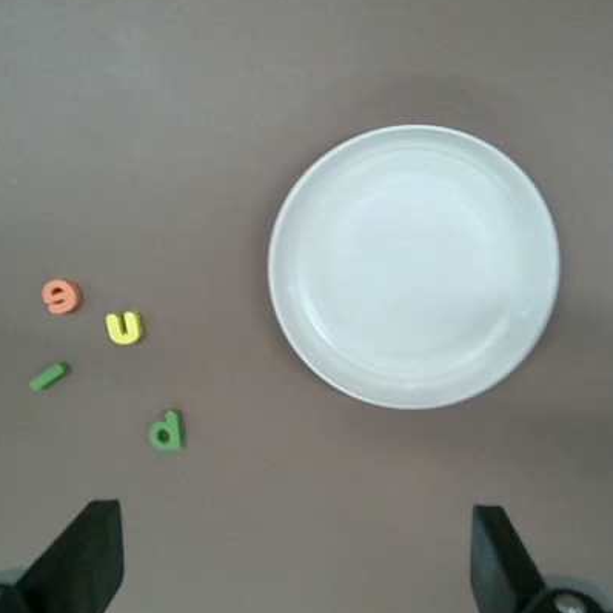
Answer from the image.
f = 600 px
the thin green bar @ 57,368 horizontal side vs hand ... left
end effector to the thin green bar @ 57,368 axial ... 30.0cm
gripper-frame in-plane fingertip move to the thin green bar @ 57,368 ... left 20.8cm / down 2.8cm
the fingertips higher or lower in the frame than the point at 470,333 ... lower
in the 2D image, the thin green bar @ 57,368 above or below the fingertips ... above
